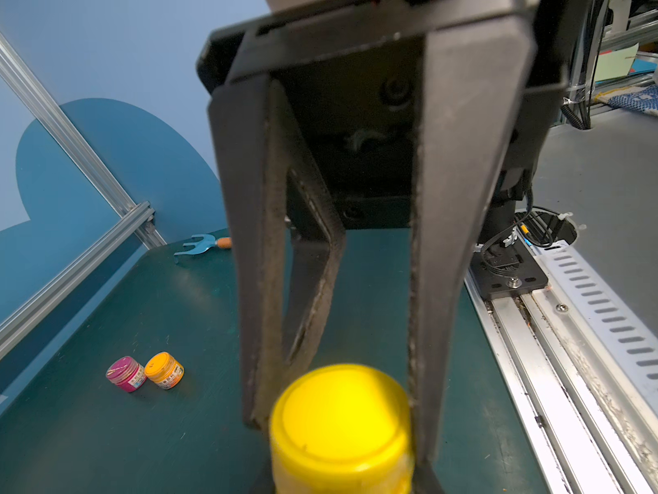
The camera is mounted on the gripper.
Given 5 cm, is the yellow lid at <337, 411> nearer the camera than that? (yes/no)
no
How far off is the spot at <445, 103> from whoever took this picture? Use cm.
approx. 6.2 cm
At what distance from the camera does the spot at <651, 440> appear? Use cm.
approx. 17.9 cm
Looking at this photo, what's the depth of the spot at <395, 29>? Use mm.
approx. 67 mm
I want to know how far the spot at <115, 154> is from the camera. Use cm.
approx. 63.5 cm
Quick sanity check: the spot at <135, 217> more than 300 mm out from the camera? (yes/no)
yes
